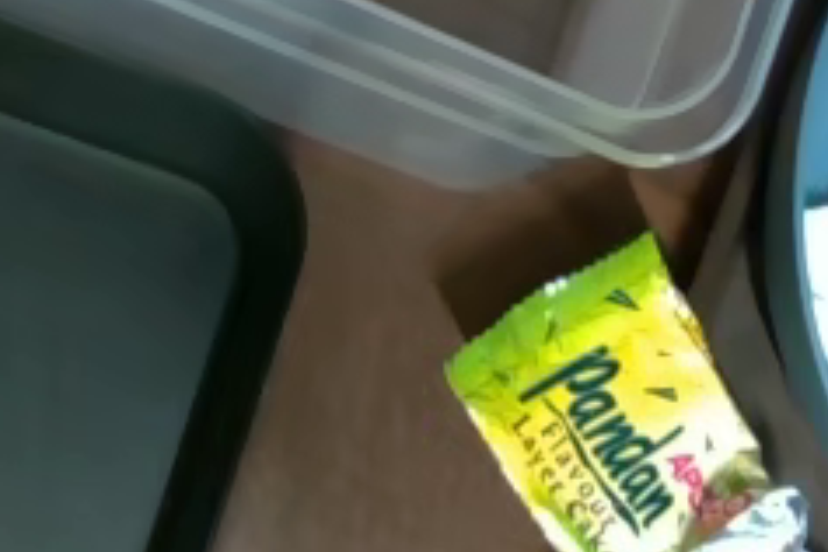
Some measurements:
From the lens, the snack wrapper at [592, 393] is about 24.7 centimeters away.
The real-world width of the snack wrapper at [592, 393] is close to 5.2 centimeters.
